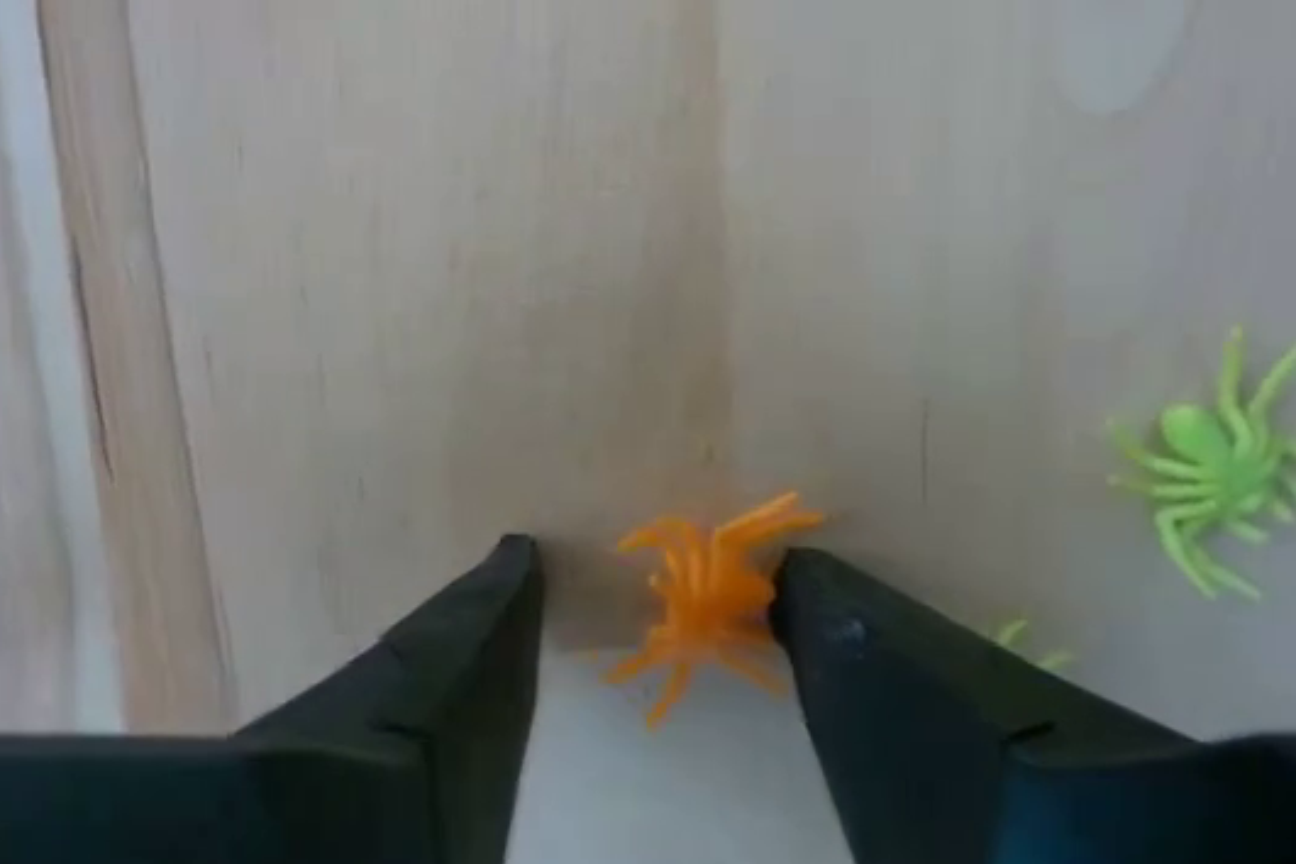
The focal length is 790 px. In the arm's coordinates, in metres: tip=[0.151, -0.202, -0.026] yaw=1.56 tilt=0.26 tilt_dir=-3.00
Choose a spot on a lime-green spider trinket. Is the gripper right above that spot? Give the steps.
Lime-green spider trinket: at (1221, 464)
Spot straight below the gripper: (676, 584)
Gap right in the image ≈ 0.069 m
Gap up in the image ≈ 0.018 m
Image right, in the arm's axes = (cos(yaw), sin(yaw)) = (cos(1.56), sin(1.56)) = (0.011, 1.000)
Image up, in the arm's axes = (-sin(yaw), cos(yaw)) = (-1.000, 0.011)
Move = gap right × image right + gap up × image up = 0.069 × (0.011, 1.000) + 0.018 × (-1.000, 0.011) = (-0.017, 0.069) m
Target = tip + move = (0.151, -0.202) + (-0.017, 0.069) = (0.134, -0.133) m
Distance to move = √((-0.017)² + 0.069²) = 0.071 m
Lined up (within 0.02 m)? 0.071 ≥ 0.02, so no
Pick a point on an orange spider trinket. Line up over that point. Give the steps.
Orange spider trinket: at (706, 594)
Spot straight below the gripper: (676, 584)
Gap right in the image ≈ 0.004 m
Gap up in the image ≈ 0.001 m
Image right, in the arm's axes = (cos(yaw), sin(yaw)) = (cos(1.56), sin(1.56)) = (0.011, 1.000)
Image up, in the arm's axes = (-sin(yaw), cos(yaw)) = (-1.000, 0.011)
Move = gap right × image right + gap up × image up = 0.004 × (0.011, 1.000) + 0.001 × (-1.000, 0.011) = (-0.001, 0.004) m
Target = tip + move = (0.151, -0.202) + (-0.001, 0.004) = (0.150, -0.198) m
Distance to move = √((-0.001)² + 0.004²) = 0.004 m
Lined up already (within 0.02 m)? 0.004 < 0.02, so yes
